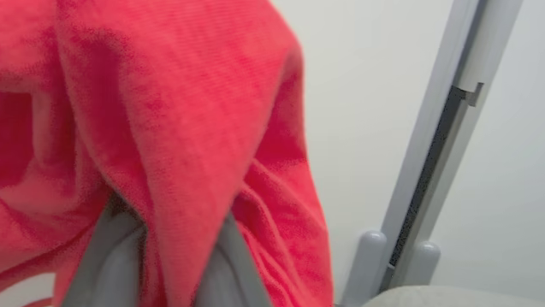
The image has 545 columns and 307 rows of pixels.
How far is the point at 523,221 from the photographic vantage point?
72.8 cm

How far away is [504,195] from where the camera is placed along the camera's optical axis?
71.2 cm

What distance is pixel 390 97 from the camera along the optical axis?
0.65 meters

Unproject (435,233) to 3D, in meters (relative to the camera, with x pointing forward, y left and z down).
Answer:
(0.745, -0.250, 0.126)

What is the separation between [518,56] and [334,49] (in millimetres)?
235

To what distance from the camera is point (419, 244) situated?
750mm

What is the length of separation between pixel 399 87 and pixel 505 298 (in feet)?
0.97

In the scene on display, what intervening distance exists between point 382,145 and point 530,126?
194 millimetres

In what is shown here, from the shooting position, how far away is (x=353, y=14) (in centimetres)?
60.7

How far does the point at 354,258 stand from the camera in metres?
0.77

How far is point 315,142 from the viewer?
678 millimetres

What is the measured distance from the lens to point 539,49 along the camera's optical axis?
622 mm

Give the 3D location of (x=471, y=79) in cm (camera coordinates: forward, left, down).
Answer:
(64.6, -26.7, -10.4)

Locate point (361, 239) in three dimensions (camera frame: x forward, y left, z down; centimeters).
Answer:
(75.0, -14.0, 14.1)

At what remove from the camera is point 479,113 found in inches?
26.05

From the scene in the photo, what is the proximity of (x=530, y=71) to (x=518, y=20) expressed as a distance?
2.81 inches
